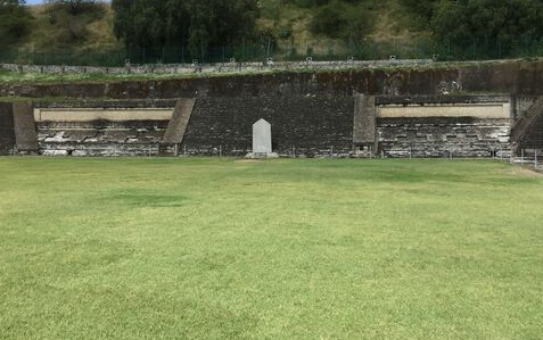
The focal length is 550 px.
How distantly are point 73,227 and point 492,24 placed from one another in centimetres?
2598

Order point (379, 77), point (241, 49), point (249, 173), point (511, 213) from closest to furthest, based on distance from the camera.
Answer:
point (511, 213) → point (249, 173) → point (379, 77) → point (241, 49)

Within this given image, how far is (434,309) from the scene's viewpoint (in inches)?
131

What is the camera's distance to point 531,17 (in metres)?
26.6

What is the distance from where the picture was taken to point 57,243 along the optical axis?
5064 mm

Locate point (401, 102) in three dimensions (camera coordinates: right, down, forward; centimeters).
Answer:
(530, -274, 2240)

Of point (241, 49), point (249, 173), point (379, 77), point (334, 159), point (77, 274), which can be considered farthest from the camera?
point (241, 49)

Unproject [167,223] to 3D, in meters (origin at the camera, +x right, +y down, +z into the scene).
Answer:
(-1.18, 0.61, 6.23)

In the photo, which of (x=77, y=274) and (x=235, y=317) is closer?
(x=235, y=317)

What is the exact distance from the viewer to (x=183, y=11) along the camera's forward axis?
31.8 m

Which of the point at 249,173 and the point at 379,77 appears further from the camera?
the point at 379,77

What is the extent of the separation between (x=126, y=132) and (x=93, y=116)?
190cm

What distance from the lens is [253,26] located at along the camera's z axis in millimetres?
35298

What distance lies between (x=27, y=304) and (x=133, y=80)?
2547 centimetres

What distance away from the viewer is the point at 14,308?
3280mm

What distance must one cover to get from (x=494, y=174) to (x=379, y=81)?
12287 millimetres

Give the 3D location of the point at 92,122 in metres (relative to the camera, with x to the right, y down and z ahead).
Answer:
(-7.96, -2.12, 24.59)

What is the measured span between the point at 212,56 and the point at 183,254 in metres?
28.0

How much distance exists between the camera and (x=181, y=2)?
1244 inches

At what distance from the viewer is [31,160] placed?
63.1ft

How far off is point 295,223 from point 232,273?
2191 mm

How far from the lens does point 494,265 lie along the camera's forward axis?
4.38 meters

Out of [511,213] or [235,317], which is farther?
[511,213]
